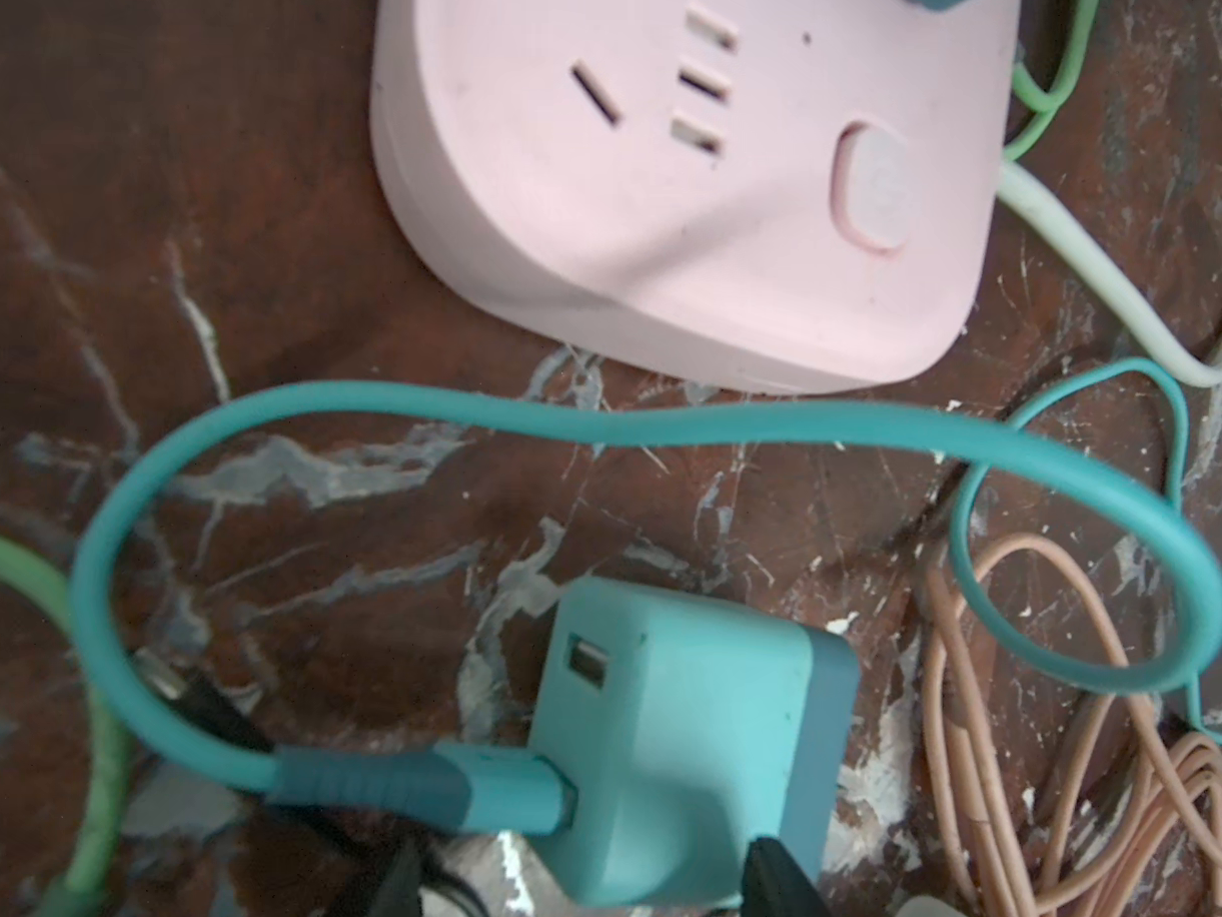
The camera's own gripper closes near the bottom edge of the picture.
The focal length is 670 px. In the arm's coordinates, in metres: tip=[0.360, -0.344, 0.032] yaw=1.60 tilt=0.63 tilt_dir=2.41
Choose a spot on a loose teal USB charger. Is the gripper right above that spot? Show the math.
Loose teal USB charger: at (687, 739)
Where the gripper would land: (573, 883)
Gap right in the image ~ 0.014 m
Gap up in the image ~ 0.020 m
Image right, in the arm's axes = (cos(yaw), sin(yaw)) = (cos(1.60), sin(1.60)) = (-0.029, 1.000)
Image up, in the arm's axes = (-sin(yaw), cos(yaw)) = (-1.000, -0.029)
Move = gap right * image right + gap up * image up = 0.014 * (-0.029, 1.000) + 0.020 * (-1.000, -0.029) = (-0.020, 0.013) m
Goal = tip + move = (0.360, -0.344) + (-0.020, 0.013) = (0.340, -0.331) m
Distance to move = sqrt((-0.020)**2 + 0.013**2) = 0.024 m
Lined up (within 0.02 m)? 0.024 >= 0.02, so no
